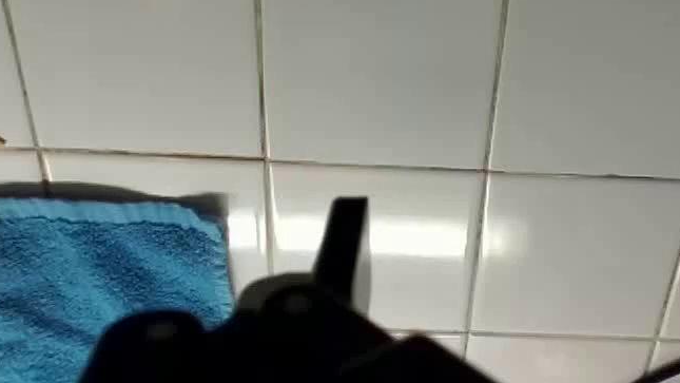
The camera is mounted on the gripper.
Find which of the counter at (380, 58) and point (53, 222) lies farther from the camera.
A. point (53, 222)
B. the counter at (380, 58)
A. point (53, 222)

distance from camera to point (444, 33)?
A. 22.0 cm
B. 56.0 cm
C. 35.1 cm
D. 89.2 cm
C. 35.1 cm

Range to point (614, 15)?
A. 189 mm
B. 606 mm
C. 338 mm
C. 338 mm

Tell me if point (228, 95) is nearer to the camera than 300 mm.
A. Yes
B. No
B. No

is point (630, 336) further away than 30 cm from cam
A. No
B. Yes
B. Yes

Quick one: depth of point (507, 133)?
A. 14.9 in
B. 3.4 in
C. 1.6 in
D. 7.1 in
A. 14.9 in

